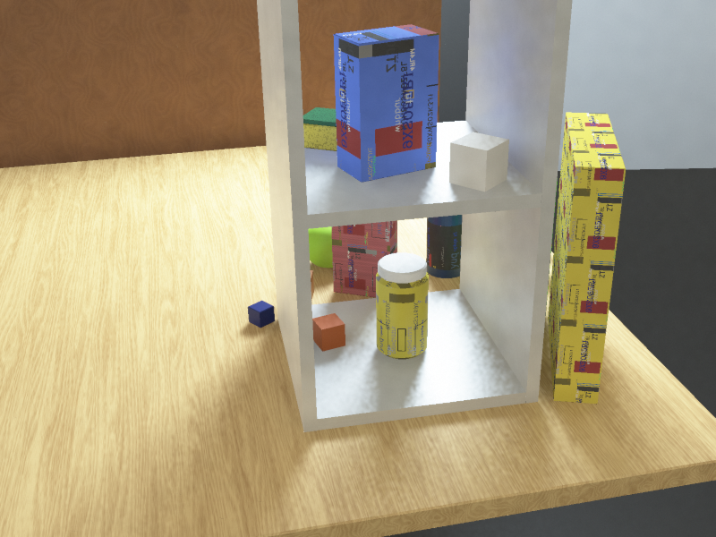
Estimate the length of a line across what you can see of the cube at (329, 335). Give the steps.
Real size ≈ 4.6 cm
Opposite edges: (325, 315), (332, 348)
Size in the image = sqrt((332 - 325)^2 + (348 - 315)^2) = 34 px
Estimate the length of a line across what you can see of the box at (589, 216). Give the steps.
Real size ≈ 36.8 cm
Opposite edges: (573, 401), (598, 114)
Size in the image = sqrt((598 - 573)^2 + (401 - 114)^2) = 288 px
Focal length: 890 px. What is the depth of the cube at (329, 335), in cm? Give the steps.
Depth = focal length * real size / size in the image = 890 * 4.6 / 34 = 120.4 cm
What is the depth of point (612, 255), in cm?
102.6
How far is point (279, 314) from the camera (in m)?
1.283
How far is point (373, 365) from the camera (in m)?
1.176
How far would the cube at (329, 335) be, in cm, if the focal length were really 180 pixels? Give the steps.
Depth = focal length * real size / size in the image = 180 * 4.6 / 34 = 24.4 cm
